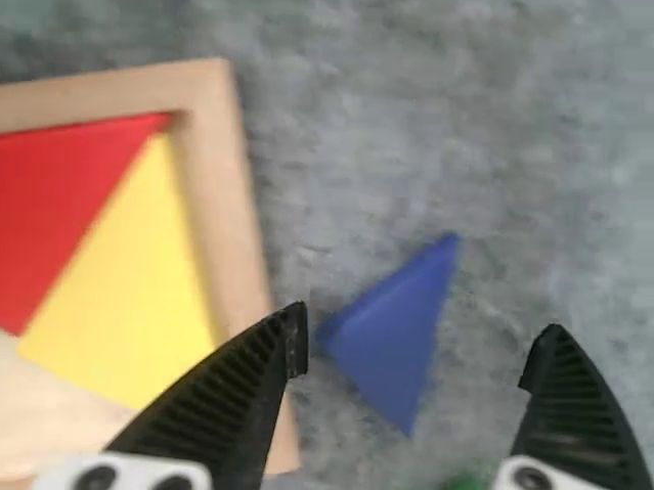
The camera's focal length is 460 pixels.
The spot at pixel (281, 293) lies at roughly 5.1 in from the camera.
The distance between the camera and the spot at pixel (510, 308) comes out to 5.5 in.
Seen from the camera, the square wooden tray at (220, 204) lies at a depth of 4.4 in.
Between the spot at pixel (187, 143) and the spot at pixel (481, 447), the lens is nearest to the spot at pixel (187, 143).
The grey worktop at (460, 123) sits 4.7 in from the camera.
